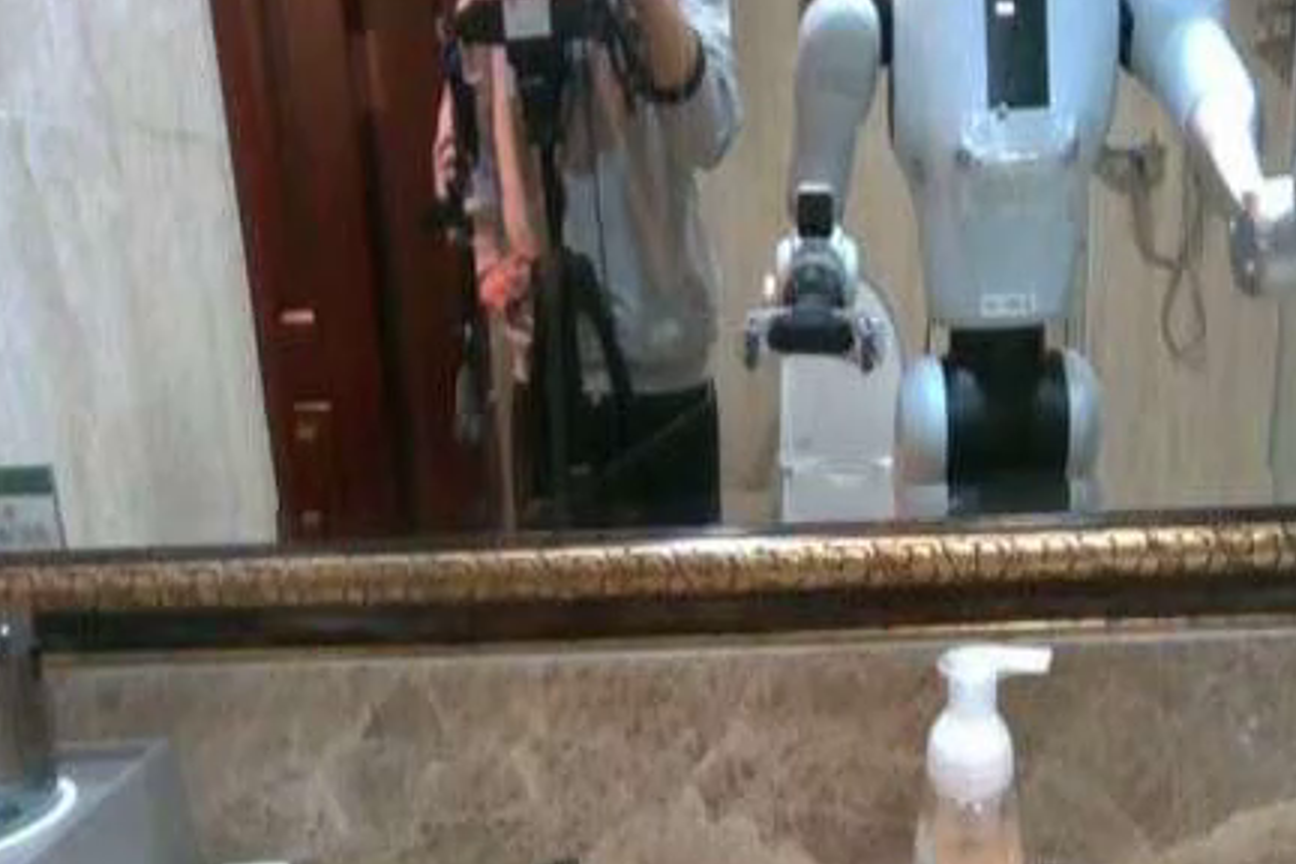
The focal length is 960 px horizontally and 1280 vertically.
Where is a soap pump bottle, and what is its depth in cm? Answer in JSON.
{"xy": [967, 829], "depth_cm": 39.1}
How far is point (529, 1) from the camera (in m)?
1.158
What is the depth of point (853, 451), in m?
1.899
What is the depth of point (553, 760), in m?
0.494
